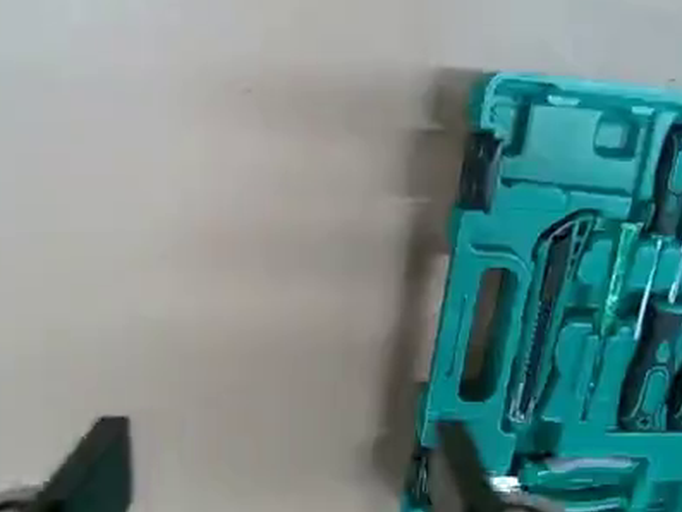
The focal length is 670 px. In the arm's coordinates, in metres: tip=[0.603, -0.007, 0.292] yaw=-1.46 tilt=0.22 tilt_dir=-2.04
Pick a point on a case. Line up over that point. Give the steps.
Case: pixel (645, 303)
Spot straight below the gripper: (234, 197)
Error right in the image ≈ 0.292 m
Error up in the image ≈ -0.084 m
Image right, in the arm's axes = (cos(yaw), sin(yaw)) = (cos(-1.46), sin(-1.46)) = (0.111, -0.994)
Image up, in the arm's axes = (-sin(yaw), cos(yaw)) = (0.994, 0.111)
Move = error right × image right + error up × image up = 0.292 × (0.111, -0.994) + (-0.084) × (0.994, 0.111) = (-0.051, -0.300) m
Target = tip + move = (0.603, -0.007) + (-0.051, -0.300) = (0.552, -0.307) m
Distance to move = √((-0.051)² + (-0.300)²) = 0.304 m
Lined up before moving (within 0.02 m)? 0.304 ≥ 0.02, so no
